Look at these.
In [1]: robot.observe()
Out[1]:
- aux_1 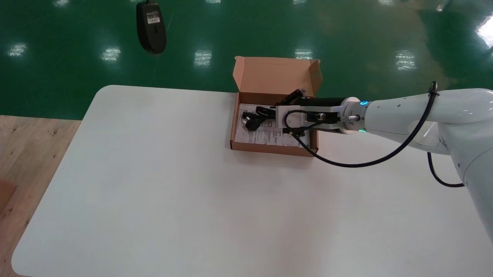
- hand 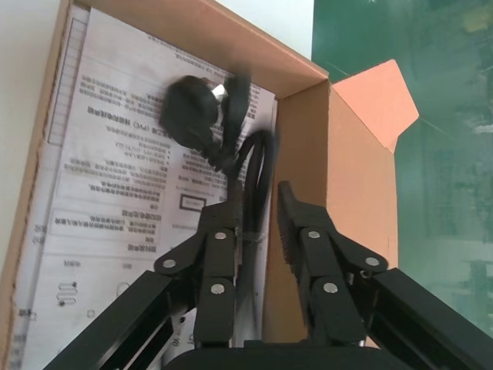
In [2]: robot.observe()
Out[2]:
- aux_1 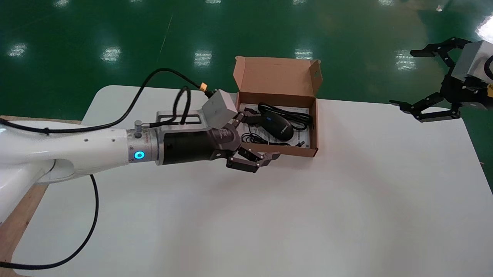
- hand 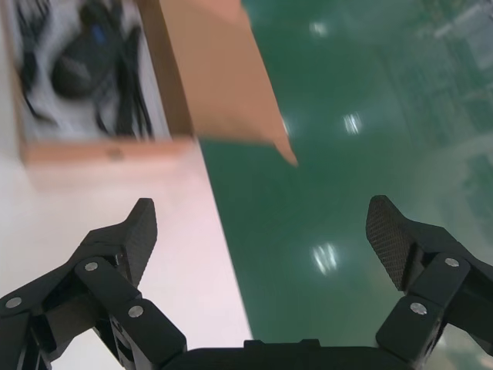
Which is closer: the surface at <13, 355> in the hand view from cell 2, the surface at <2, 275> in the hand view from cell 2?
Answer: The surface at <13, 355> in the hand view from cell 2.
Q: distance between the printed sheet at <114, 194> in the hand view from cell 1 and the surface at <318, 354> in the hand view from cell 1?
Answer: 0.137 m.
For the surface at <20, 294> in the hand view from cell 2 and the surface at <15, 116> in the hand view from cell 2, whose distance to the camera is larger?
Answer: The surface at <15, 116> in the hand view from cell 2.
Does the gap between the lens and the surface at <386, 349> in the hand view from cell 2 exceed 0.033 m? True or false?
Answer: True.
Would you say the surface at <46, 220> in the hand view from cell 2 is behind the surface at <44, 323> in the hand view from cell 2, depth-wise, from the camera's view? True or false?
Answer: True.
